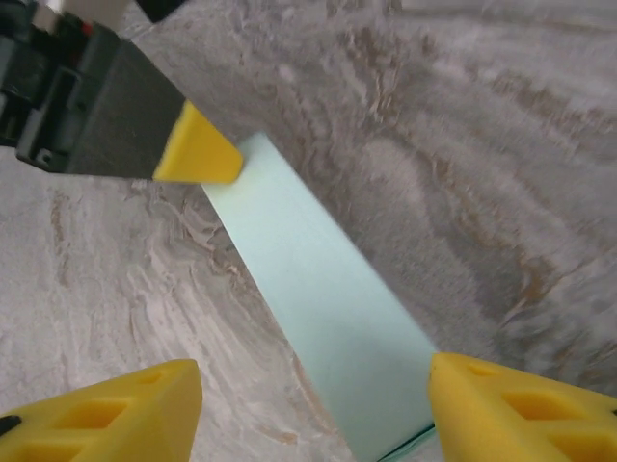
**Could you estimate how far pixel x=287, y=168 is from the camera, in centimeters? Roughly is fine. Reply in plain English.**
The distance from the camera to pixel x=287, y=168 is 18cm.

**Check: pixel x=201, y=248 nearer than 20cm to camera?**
No.

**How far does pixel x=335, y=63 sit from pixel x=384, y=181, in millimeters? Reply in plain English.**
Pixel x=335, y=63 lies at a distance from pixel x=384, y=181 of about 157mm.

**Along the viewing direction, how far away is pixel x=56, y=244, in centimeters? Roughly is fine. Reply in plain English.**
The distance between the lens and pixel x=56, y=244 is 34cm.

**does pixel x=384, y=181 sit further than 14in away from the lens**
No.

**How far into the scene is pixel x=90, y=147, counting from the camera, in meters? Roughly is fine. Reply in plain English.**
From the lens, pixel x=90, y=147 is about 0.15m away.

